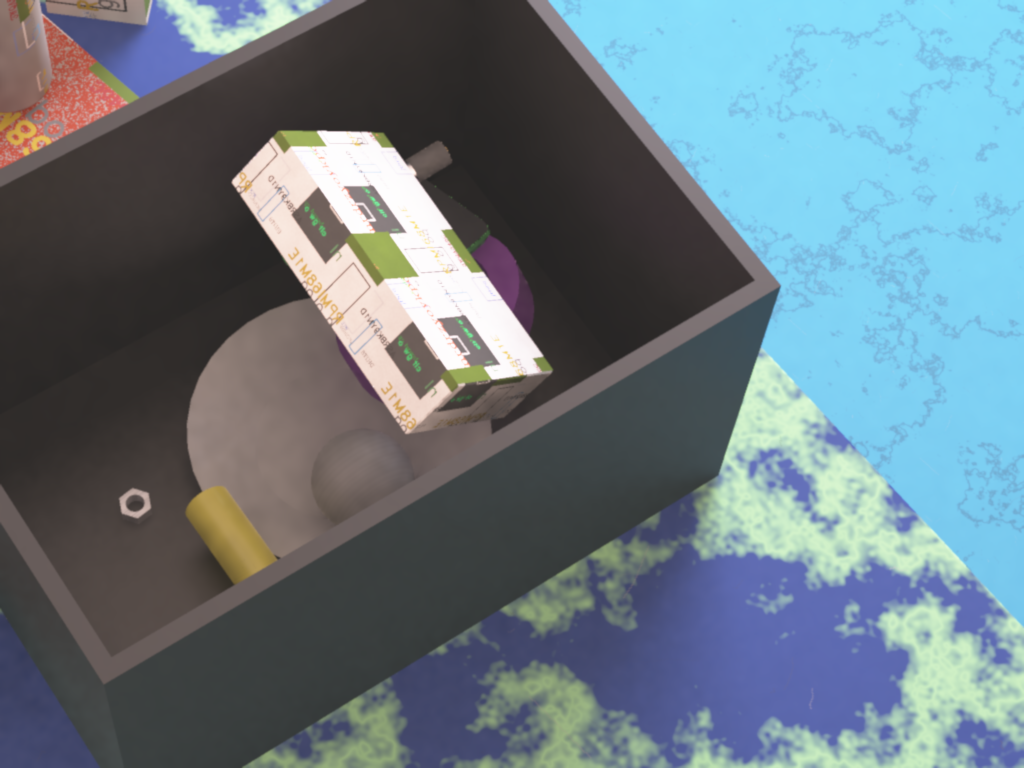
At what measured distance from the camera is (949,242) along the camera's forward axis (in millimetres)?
2279

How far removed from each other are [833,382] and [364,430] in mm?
956

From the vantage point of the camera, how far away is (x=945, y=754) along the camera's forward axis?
1316 millimetres

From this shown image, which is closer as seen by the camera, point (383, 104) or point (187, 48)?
point (383, 104)

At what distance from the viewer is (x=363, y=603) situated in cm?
119.4

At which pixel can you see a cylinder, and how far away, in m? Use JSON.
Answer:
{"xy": [228, 534], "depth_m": 1.290}

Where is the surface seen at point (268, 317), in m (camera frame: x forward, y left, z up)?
(1.383, 0.139, 0.038)

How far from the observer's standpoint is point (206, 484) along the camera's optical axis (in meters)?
1.333

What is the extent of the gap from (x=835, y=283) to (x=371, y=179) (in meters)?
1.080

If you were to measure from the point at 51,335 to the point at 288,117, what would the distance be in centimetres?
18.0

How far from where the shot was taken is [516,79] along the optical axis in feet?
4.342

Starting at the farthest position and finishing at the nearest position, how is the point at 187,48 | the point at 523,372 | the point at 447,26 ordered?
the point at 187,48 > the point at 447,26 > the point at 523,372

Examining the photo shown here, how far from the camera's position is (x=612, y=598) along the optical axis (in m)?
1.345

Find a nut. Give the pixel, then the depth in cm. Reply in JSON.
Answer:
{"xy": [135, 497], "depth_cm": 134.6}

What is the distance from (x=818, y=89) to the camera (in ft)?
7.709

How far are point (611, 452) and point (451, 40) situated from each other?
26.0cm

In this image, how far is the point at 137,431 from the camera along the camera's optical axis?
1.370 m

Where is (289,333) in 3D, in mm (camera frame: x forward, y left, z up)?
(1387, 127, 29)
